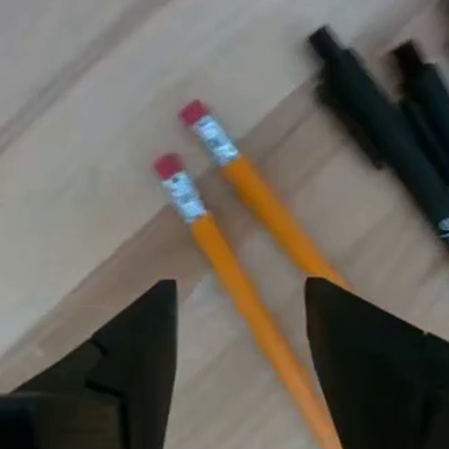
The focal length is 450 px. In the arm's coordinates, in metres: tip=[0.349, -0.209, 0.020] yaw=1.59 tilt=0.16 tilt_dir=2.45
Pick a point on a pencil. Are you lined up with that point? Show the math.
Pencil: at (179, 183)
Spot straight below the gripper: (223, 263)
Offset right in the picture ≈ -0.012 m
Offset up in the picture ≈ 0.023 m
Picture right, in the arm's axes = (cos(yaw), sin(yaw)) = (cos(1.59), sin(1.59)) = (-0.019, 1.000)
Picture up, in the arm's axes = (-sin(yaw), cos(yaw)) = (-1.000, -0.019)
Move = offset right × picture right + offset up × picture up = -0.012 × (-0.019, 1.000) + 0.023 × (-1.000, -0.019) = (-0.023, -0.012) m
Target = tip + move = (0.349, -0.209) + (-0.023, -0.012) = (0.326, -0.221) m
Distance to move = √((-0.023)² + (-0.012)²) = 0.026 m
Lined up (within 0.02 m)? 0.026 ≥ 0.02, so no
